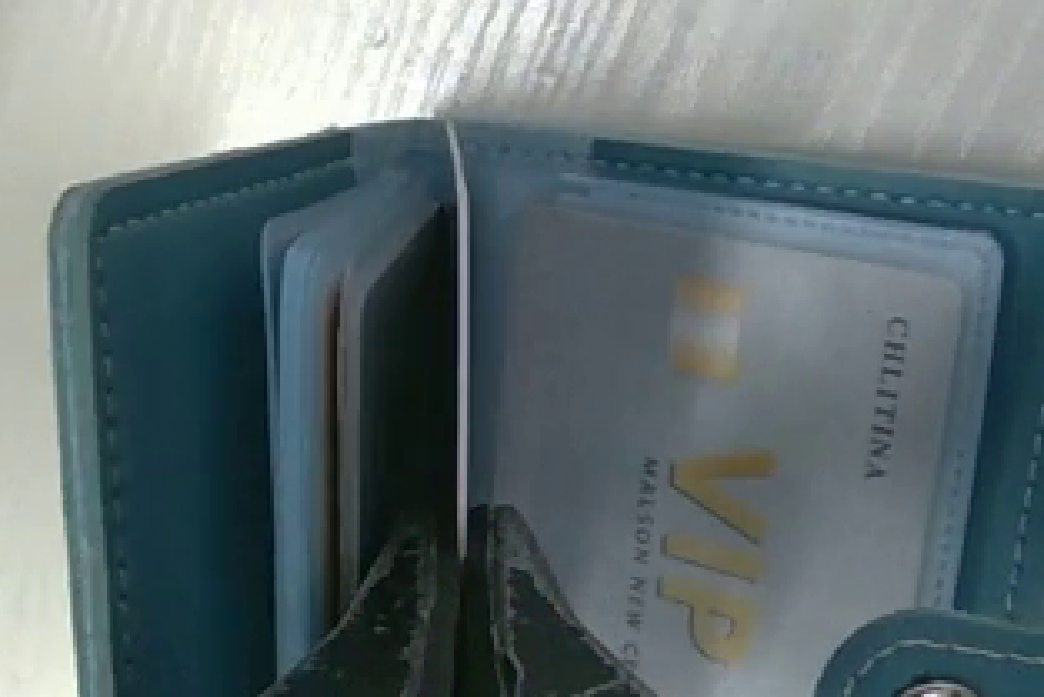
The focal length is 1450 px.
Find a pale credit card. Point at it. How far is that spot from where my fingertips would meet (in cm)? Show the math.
Where the fingertips would meet: at (460, 535), depth ≈ 15.0 cm
Pale credit card: at (725, 375), depth ≈ 16.8 cm
Forward = object depth - fingertip depth = 16.8 - 15.0 = 1.8 cm
Right of the fingertips ≈ 3.1 cm
Down from the fingertips ≈ -1.6 cm
Straight-line distance = √(forward² + right² + down²) = √(1.8² + 3.1² + (-1.6)²) = 3.9 cm
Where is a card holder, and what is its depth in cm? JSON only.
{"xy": [1038, 668], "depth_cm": 15.1}
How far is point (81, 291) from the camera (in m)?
0.117
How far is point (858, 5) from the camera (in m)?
0.160
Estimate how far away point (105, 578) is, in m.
0.120
